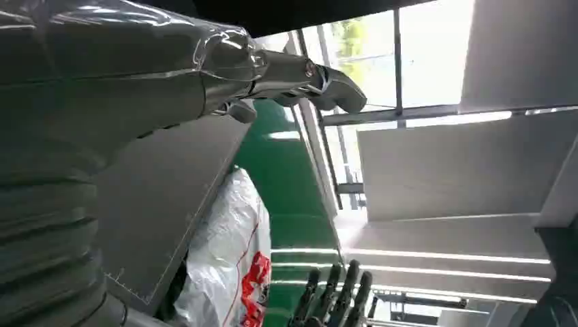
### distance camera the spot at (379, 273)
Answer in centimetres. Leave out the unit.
301.5

